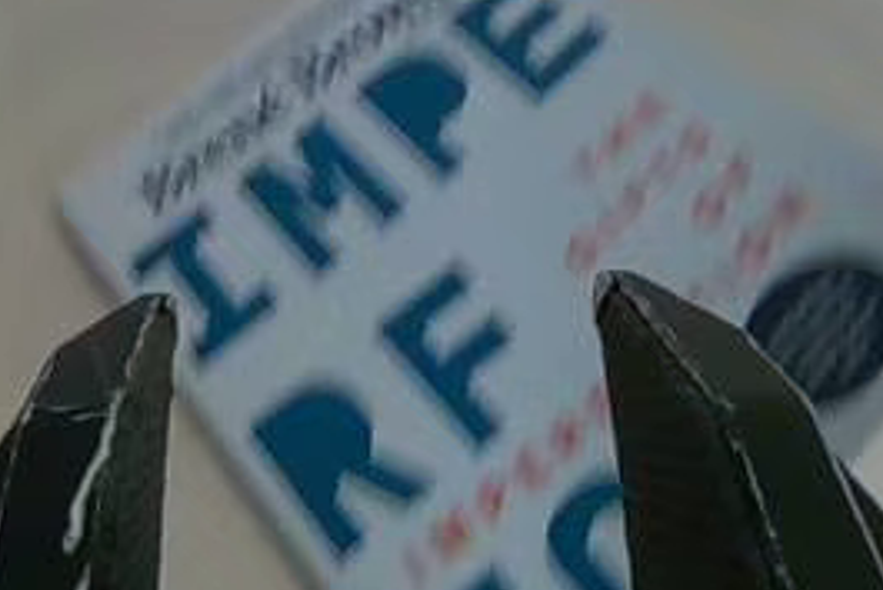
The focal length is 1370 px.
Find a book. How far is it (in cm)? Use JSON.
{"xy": [378, 211], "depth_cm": 31.8}
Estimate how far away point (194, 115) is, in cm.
35.4
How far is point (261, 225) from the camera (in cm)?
32.7
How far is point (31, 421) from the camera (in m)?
0.089
